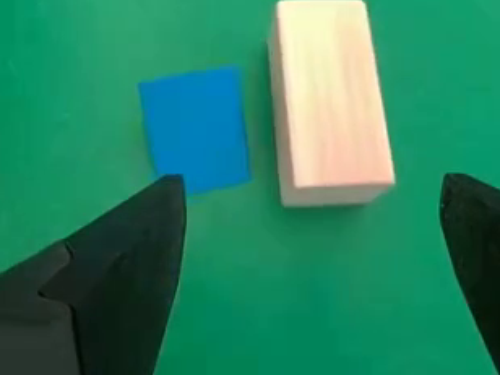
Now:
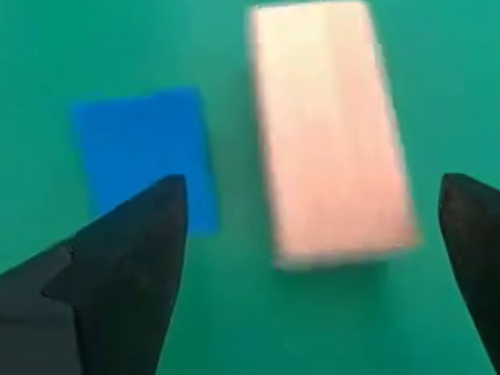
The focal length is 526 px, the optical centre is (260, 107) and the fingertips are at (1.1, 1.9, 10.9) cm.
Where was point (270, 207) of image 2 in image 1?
[285, 161]
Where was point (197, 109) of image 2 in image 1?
[233, 84]
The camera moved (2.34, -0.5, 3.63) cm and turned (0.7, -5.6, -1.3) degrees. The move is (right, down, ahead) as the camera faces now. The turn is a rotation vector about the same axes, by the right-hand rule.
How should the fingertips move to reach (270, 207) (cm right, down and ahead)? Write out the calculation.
Match in image 1: (285, 161)
Lens distortion: small
With the camera's turn undone = (285, 161) rotated by (-0.7, 5.6, 1.3) degrees = (336, 169)
Parallax in x = 336 − 270 = 66 px
Pixels from centre = 336 − 260 = 76 px
Depth = (focal length × move right − pixels from centre × move ahead) ÷ parallax = (526 × 2.34 − 76 × 3.63) ÷ 66 = (1230.84 − 275.88) ÷ 66 = 954.96 ÷ 66 = 14.5 cm
Right of the camera = (x − centre x) × depth ÷ focal length = (270 − 260) × 14.5 ÷ 526 = 0.3 cm
Down from the camera = (y − centre y) × depth ÷ focal length = (207 − 107) × 14.5 ÷ 526 = 2.8 cm
From the fingertips = (right, down, depth) − fingertips = (0.3, 2.8, 14.5) − (1.1, 1.9, 10.9) = (-0.8, 0.9, 3.6) cm
Would the fingertips close on that exact spot? no
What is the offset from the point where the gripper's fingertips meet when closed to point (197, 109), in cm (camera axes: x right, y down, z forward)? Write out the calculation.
Match in image 1: (233, 84)
Lens distortion: small
With the camera's turn undone = (233, 84) rotated by (-0.7, 5.6, 1.3) degrees = (285, 90)
Parallax in x = 285 − 197 = 88 px
Pixels from centre = 285 − 260 = 25 px
Depth = (focal length × move right − pixels from centre × move ahead) ÷ parallax = (526 × 2.34 − 25 × 3.63) ÷ 88 = (1230.84 − 90.75) ÷ 88 = 1140.09 ÷ 88 = 13.0 cm
Right of the camera = (x − centre x) × depth ÷ focal length = (197 − 260) × 13.0 ÷ 526 = -1.6 cm
Down from the camera = (y − centre y) × depth ÷ focal length = (109 − 107) × 13.0 ÷ 526 = 0.0 cm
From the fingertips = (right, down, depth) − fingertips = (-1.6, 0.0, 13.0) − (1.1, 1.9, 10.9) = (-2.7, -1.9, 2.1) cm
Would the fingertips close on that exact spot? no
